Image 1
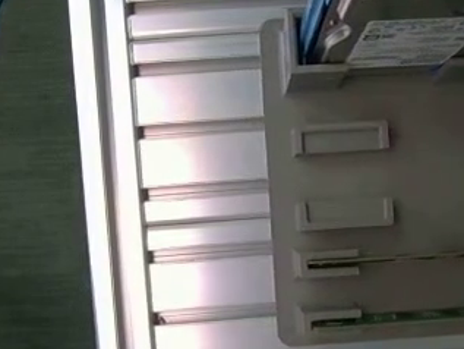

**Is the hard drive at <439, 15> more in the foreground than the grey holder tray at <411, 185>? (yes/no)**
Yes.

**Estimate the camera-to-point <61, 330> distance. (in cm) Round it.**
117

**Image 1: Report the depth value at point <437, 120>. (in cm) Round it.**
36

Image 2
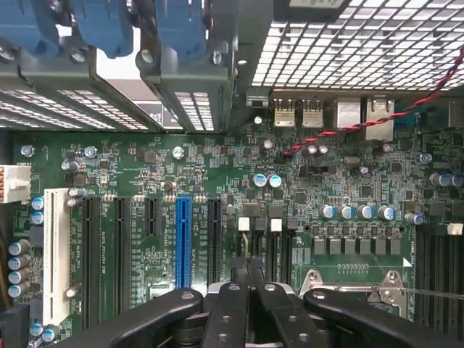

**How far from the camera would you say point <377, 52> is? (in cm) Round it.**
11

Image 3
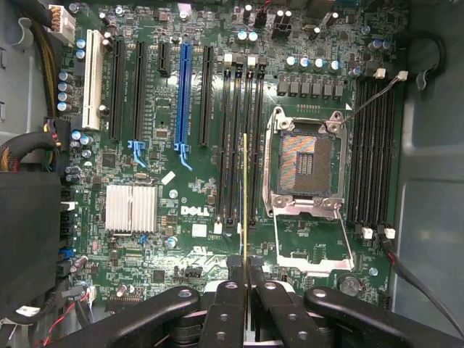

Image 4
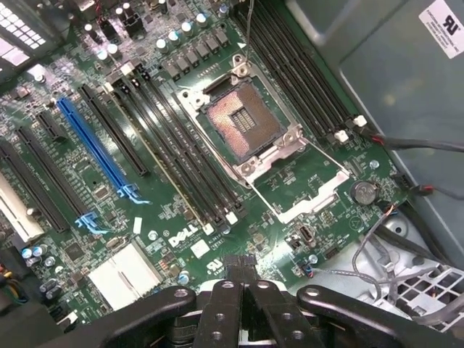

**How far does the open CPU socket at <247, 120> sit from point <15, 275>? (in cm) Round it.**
22

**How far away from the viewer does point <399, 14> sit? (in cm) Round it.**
17

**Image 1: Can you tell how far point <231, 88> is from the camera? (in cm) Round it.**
38

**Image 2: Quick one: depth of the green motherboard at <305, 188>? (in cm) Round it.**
19

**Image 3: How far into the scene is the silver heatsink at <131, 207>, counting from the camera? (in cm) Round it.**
26

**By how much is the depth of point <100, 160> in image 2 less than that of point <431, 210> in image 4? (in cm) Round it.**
7

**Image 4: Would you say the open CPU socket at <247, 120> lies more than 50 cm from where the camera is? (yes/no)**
No.

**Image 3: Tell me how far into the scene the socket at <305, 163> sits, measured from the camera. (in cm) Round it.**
27

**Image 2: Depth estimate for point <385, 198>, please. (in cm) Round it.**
20

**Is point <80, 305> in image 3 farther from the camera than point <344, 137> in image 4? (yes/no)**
No.

